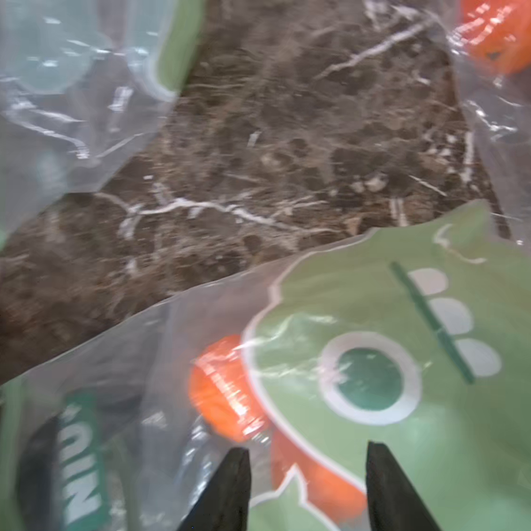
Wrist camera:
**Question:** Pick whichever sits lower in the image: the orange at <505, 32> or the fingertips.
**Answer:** The fingertips.

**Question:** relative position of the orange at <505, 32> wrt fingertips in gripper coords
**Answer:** 11.8 cm to the right, 12.8 cm up and 17.3 cm forward.

